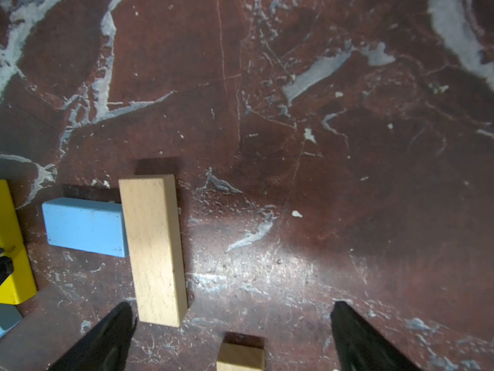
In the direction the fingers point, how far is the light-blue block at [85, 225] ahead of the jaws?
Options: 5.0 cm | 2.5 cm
5.0 cm
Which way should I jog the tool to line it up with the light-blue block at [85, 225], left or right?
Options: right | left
left
